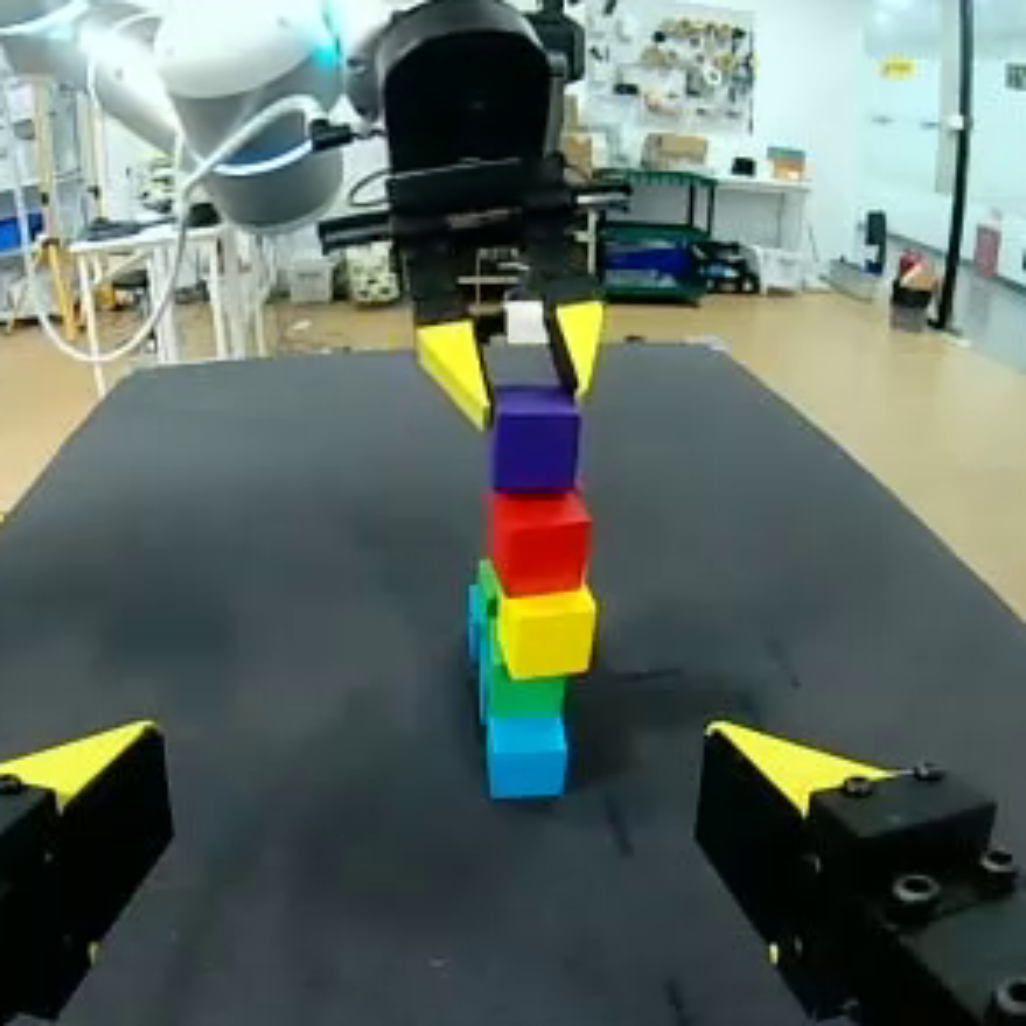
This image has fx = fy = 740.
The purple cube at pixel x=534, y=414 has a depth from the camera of 10.0 in.
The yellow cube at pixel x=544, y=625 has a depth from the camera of 10.3 in.
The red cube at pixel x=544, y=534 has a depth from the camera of 10.1 in.
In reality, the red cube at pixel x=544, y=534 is 1.4 in wide.
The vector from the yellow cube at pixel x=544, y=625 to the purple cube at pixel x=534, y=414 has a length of 3.0 in.
